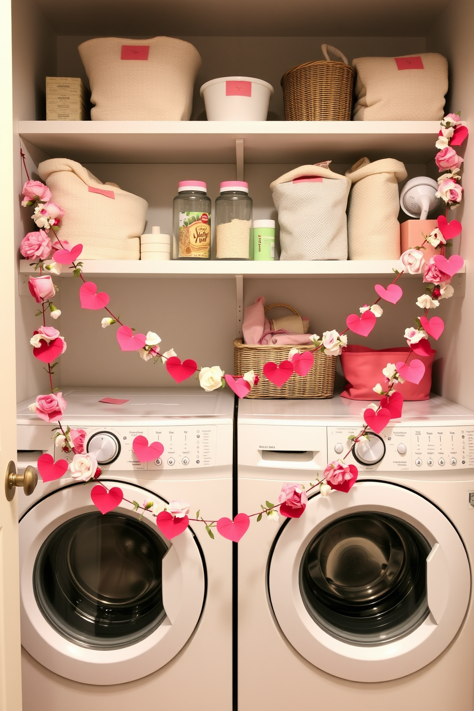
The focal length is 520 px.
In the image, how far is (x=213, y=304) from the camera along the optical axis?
1.99 meters

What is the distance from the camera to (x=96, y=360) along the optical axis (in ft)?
6.57

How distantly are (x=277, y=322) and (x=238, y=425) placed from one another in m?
0.52

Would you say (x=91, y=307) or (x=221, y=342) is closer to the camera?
(x=91, y=307)

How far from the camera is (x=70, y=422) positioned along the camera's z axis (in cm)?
144

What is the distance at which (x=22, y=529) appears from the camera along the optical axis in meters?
1.41

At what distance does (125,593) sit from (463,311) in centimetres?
133

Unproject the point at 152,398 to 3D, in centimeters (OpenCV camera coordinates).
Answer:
(-29, 15, 178)

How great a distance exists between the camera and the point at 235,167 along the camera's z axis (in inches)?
77.3

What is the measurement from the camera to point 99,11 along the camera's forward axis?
5.86 ft

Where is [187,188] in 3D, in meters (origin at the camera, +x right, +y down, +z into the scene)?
(-0.15, -0.52, 1.62)

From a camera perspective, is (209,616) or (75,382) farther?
(75,382)

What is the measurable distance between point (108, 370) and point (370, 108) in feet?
4.21

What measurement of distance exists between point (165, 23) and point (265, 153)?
1.95 ft

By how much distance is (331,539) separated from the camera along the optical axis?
1510mm

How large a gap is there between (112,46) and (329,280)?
106 centimetres

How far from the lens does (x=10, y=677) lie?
105 cm

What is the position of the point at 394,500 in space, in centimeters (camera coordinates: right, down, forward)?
(42, 39, 141)

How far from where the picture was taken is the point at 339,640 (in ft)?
4.76

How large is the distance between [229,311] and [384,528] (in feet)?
3.08
